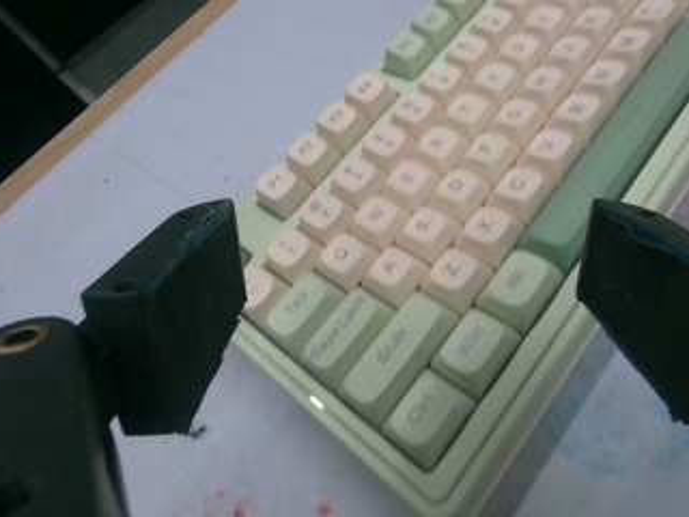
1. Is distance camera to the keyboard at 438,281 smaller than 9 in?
Yes
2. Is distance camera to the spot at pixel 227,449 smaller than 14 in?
Yes
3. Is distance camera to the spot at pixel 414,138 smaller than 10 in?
Yes
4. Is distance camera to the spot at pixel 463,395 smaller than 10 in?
Yes
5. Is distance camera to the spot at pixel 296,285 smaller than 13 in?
Yes
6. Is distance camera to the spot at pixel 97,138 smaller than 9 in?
No
